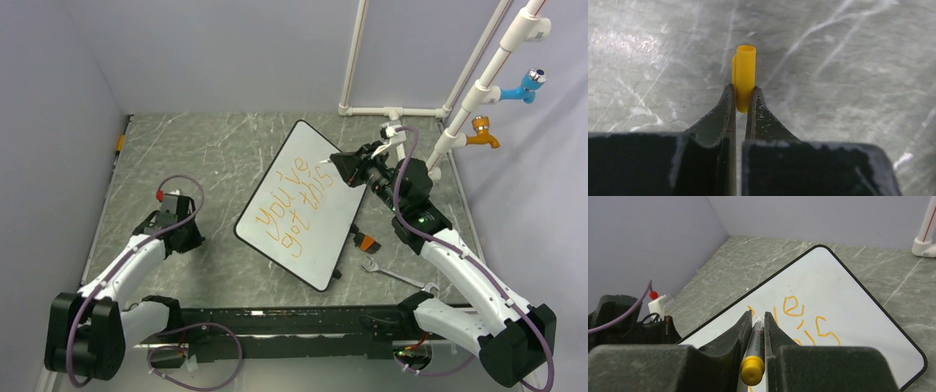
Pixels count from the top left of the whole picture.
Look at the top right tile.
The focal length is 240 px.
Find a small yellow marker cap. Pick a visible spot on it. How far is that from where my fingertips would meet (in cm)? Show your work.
Where the fingertips would meet: pixel (747, 92), depth: about 14.9 cm
Small yellow marker cap: pixel (744, 71), depth: about 13.7 cm
Ahead = object depth - fingertip depth = 13.7 - 14.9 = -1.2 cm
Right of the fingertips: about -0.1 cm
Down from the fingertips: about -1.3 cm
Straight-line distance = sqrt(ahead^2 + right^2 + down^2) = sqrt((-1.2)^2 + (-0.1)^2 + (-1.3)^2) = 1.8 cm
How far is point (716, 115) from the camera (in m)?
0.098
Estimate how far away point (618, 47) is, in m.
0.149
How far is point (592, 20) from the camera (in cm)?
14.1
